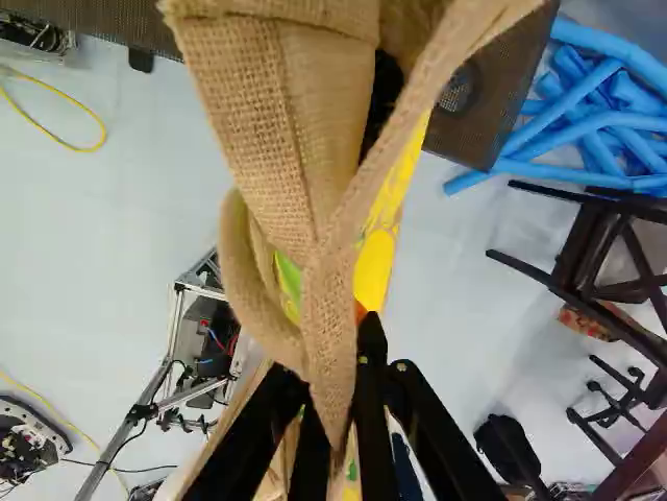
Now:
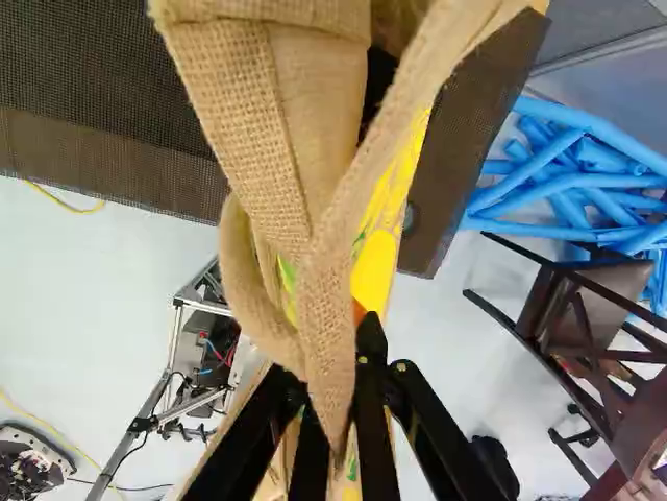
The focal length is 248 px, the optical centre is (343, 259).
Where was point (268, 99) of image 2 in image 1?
moved
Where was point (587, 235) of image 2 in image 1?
[620, 182]
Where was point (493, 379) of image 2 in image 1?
[513, 351]
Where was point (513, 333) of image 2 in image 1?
[547, 284]
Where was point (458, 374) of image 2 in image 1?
[477, 345]
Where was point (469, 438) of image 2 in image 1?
[484, 419]
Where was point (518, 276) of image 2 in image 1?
[545, 236]
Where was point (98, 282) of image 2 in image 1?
[98, 234]
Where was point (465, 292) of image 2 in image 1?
[488, 252]
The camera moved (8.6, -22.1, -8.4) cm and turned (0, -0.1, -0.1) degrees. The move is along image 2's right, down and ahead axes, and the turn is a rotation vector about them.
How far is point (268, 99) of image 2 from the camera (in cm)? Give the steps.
In image 1: it moved, so can't triangulate
Estimated depth ~ 10.2 cm
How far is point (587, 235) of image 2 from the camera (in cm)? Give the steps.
In image 1: (620, 182)
Lens distortion: too large to triangulate
Estimated depth ~ 110.3 cm
